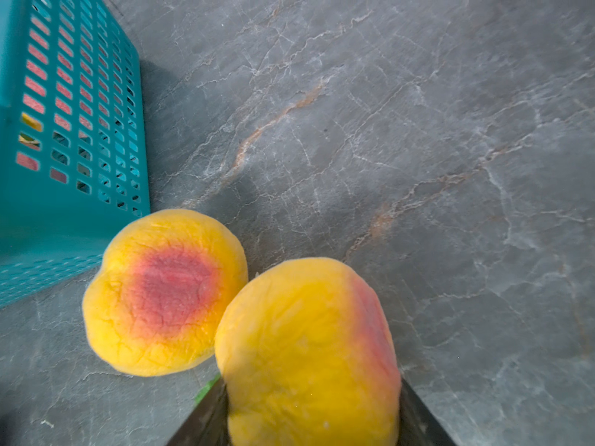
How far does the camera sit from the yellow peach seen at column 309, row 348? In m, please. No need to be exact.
around 0.08 metres
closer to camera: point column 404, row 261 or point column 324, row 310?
point column 324, row 310
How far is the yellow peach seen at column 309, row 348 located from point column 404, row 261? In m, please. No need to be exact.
around 0.08 metres
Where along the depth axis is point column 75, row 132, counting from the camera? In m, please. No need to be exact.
around 0.15 metres
